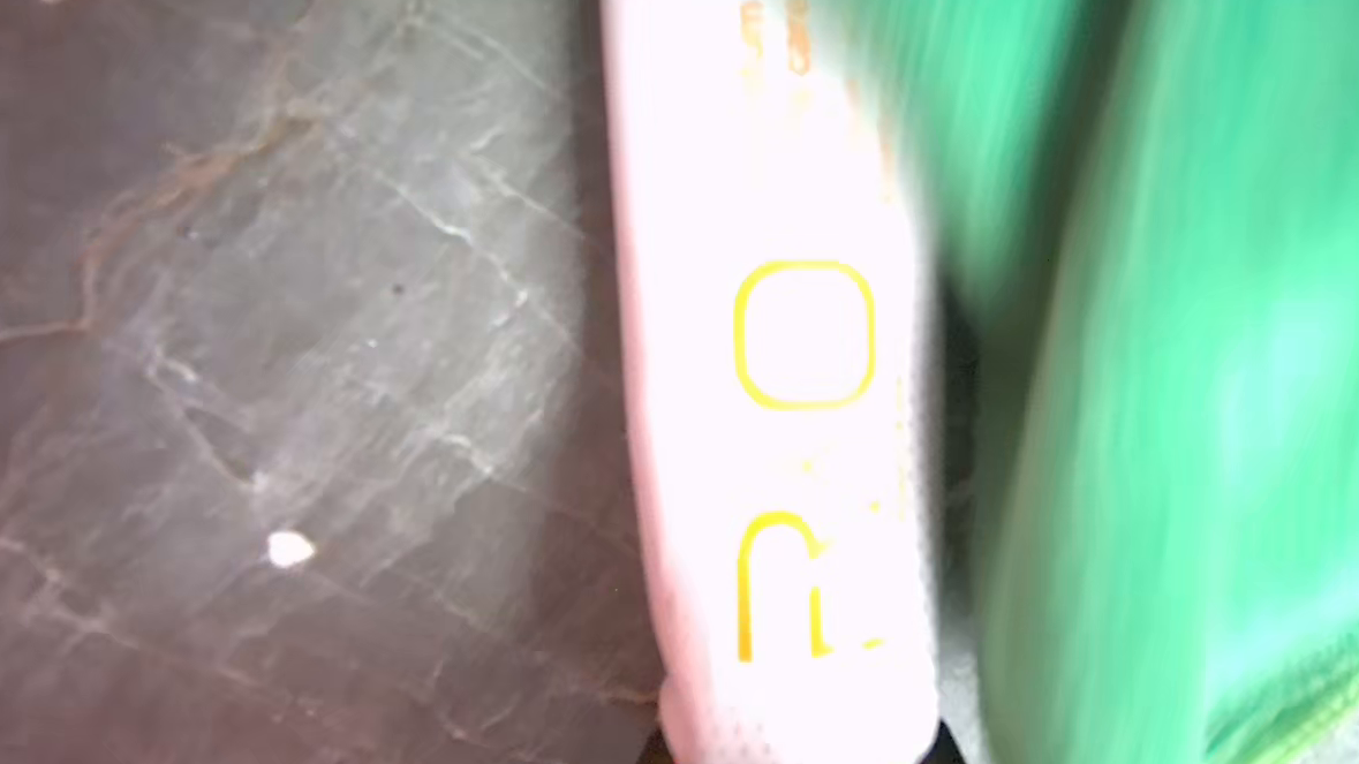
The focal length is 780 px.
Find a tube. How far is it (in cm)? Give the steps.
Pixel: (775, 258)
Edge pixels: (631, 435), (923, 416)
Apparent size = √((923 − 631)² + (435 − 416)²) = 293 px
True size ≈ 3.1 cm
Depth = focal length × true size ÷ apparent size = 780 × 3.1 ÷ 293 = 8.3 cm
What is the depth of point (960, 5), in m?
0.073
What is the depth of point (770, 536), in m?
0.079
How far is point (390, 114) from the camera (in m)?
0.088
